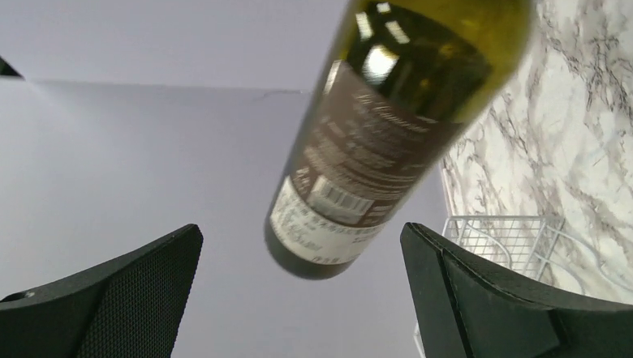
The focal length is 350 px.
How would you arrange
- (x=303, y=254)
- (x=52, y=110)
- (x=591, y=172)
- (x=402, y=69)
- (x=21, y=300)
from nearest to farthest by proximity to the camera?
(x=21, y=300)
(x=402, y=69)
(x=303, y=254)
(x=591, y=172)
(x=52, y=110)

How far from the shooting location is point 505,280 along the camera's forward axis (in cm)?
8.5

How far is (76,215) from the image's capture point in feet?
2.190

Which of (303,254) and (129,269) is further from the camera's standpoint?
(303,254)

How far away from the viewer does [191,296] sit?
62.2cm

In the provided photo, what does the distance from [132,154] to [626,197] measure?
804 millimetres

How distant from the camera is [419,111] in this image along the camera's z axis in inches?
5.39

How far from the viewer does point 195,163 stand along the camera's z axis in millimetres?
746

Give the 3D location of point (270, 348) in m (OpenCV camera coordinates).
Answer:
(-0.079, 0.293, 0.596)

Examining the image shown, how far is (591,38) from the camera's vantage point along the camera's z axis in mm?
393

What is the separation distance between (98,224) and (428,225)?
652 millimetres

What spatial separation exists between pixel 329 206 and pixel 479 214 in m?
0.515

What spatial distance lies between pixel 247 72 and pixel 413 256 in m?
0.751

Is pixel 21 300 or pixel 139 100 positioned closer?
pixel 21 300

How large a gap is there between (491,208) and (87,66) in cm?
86.6

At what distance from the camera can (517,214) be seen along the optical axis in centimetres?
50.8

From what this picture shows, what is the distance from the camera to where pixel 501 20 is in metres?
0.122

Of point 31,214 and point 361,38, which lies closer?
point 361,38

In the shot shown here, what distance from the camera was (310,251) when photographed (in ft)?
0.686

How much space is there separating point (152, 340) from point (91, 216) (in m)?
0.682

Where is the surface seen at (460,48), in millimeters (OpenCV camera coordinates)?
(51, -46, 123)

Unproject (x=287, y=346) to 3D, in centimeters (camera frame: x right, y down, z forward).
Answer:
(-5.0, 29.1, 60.0)

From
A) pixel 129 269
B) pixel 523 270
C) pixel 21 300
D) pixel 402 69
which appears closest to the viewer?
pixel 21 300
